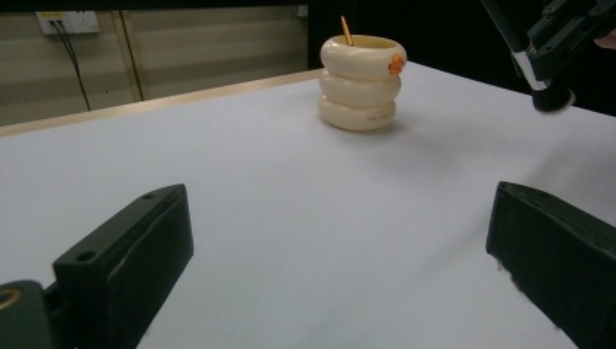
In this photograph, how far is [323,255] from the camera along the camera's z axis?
224mm

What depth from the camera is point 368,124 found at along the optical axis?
0.382 meters

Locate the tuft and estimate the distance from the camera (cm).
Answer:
[551, 99], 24.2 cm

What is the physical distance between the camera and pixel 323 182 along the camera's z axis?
30.0 cm

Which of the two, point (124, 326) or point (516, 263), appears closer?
point (124, 326)

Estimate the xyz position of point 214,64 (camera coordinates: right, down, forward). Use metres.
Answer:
(-0.470, -0.549, 1.566)

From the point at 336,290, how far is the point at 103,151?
0.277 metres

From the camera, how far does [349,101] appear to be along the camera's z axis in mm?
372

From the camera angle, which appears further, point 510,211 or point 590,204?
point 590,204

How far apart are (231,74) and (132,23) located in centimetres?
50.0

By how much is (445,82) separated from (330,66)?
12.99 inches

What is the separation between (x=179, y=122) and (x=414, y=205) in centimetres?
29.3

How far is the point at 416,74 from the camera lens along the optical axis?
2.040ft

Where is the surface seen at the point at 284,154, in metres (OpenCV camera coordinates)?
(-0.026, -0.022, 0.340)

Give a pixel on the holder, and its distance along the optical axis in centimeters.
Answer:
[362, 83], 35.9 centimeters

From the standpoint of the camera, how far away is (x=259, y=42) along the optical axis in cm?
167.1

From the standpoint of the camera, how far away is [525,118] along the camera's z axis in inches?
18.13

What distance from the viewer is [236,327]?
0.577ft

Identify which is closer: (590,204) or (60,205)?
(60,205)
